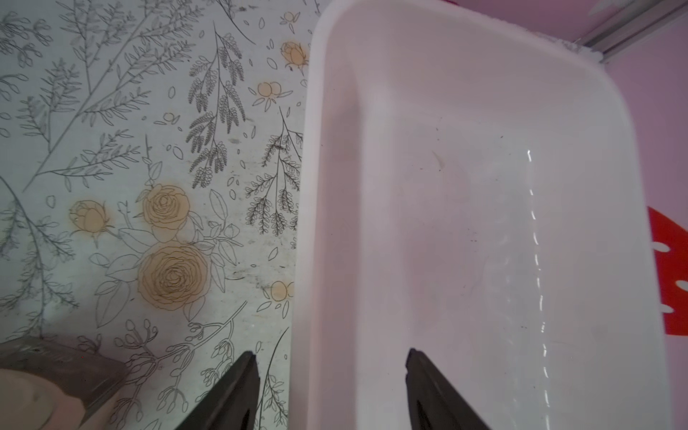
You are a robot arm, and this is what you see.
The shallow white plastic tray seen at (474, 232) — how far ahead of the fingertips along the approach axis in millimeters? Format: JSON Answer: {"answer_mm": 125}
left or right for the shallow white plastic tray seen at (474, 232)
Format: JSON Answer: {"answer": "right"}
